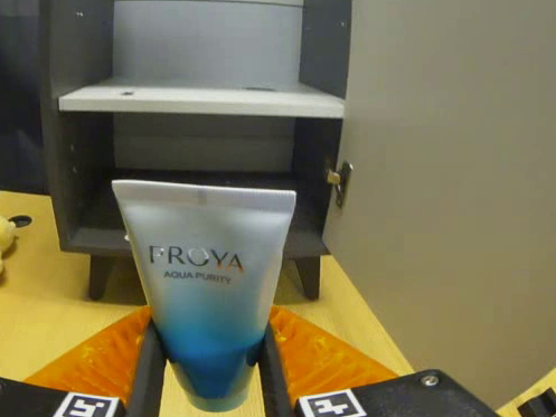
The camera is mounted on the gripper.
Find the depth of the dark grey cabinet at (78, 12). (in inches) Approximately 13.1 inches
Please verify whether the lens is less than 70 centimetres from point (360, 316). Yes
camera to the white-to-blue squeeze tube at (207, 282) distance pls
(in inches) Approximately 4.2 inches
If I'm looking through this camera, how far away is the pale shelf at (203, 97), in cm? Approximately 37.3 centimetres
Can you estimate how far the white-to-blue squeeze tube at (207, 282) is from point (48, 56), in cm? Approximately 33.5 centimetres
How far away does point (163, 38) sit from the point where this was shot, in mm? Approximately 536 millimetres
